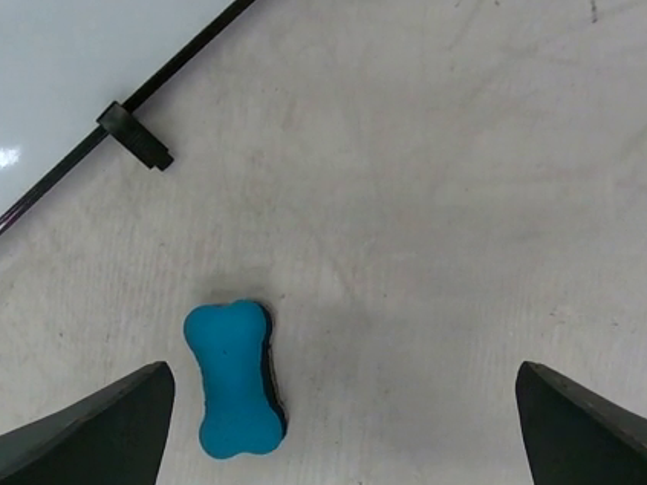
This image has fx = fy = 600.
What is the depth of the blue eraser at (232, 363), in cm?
27.8
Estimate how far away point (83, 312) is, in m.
0.303
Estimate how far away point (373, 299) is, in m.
0.291
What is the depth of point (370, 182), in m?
0.292
